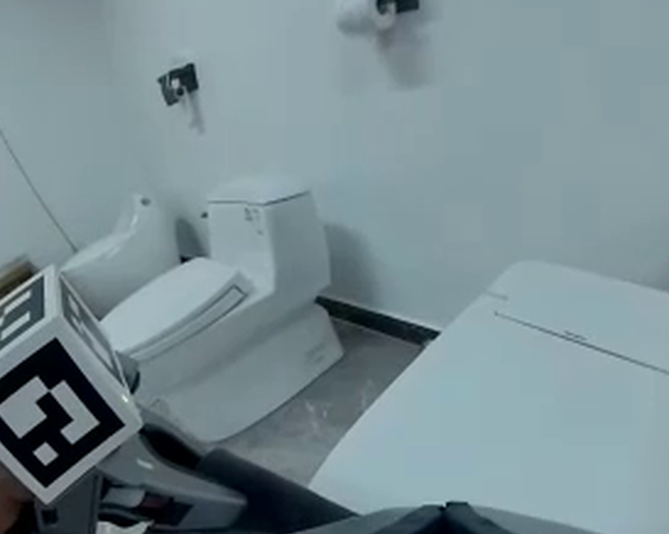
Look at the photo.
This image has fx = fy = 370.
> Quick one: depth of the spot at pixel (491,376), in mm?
432
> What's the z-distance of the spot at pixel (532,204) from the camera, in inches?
30.1
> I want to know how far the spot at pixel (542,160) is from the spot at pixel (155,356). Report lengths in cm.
99.6
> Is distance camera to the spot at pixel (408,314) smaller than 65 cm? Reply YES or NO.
NO
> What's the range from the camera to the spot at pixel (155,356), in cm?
88.6
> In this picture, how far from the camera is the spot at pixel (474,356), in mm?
473
